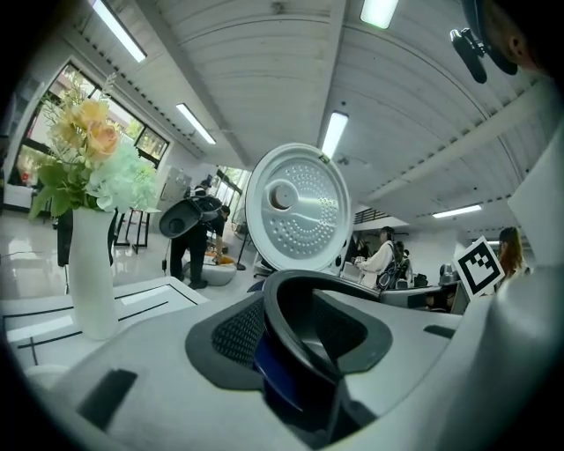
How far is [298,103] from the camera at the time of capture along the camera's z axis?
4.908 feet

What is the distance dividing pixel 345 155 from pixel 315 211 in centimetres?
264.4

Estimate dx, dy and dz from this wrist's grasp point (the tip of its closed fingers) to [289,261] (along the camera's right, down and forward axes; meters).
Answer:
(-0.004, 0.014, 0.134)

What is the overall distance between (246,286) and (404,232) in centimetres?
627.4

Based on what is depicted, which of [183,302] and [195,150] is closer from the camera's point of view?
[183,302]

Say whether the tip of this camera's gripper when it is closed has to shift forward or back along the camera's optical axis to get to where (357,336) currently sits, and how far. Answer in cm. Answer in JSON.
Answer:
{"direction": "back", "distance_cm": 5.7}

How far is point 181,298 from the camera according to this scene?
0.31m

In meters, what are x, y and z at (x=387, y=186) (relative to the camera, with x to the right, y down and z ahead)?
(2.385, -0.937, 2.685)

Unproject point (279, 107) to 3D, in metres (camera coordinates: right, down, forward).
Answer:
(-0.117, -1.812, 1.657)

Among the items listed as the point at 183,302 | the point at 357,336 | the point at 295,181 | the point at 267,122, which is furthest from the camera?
the point at 267,122

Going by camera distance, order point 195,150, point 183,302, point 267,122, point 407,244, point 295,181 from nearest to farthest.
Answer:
point 295,181, point 183,302, point 267,122, point 195,150, point 407,244

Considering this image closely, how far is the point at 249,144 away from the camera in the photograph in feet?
9.38

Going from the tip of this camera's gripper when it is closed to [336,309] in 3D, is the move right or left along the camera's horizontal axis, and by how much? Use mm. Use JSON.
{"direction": "right", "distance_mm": 22}

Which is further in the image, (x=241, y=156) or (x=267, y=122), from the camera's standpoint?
(x=241, y=156)

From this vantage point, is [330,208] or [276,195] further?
[330,208]

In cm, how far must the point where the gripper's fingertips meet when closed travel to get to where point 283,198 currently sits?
15.2

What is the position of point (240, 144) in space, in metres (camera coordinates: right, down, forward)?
(-1.183, -2.046, 2.939)

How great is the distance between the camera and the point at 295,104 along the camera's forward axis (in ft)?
5.01

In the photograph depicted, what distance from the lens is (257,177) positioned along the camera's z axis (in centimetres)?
19.3

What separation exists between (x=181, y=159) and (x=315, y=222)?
483.1 centimetres

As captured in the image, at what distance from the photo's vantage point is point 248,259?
3577 millimetres

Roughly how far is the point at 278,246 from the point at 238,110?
2.75m

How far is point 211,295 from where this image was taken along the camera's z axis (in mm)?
1454

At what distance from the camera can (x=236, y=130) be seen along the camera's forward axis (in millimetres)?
2418

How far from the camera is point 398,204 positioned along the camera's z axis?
10.621ft

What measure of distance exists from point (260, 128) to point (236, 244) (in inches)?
118.84

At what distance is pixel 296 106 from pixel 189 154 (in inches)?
149.05
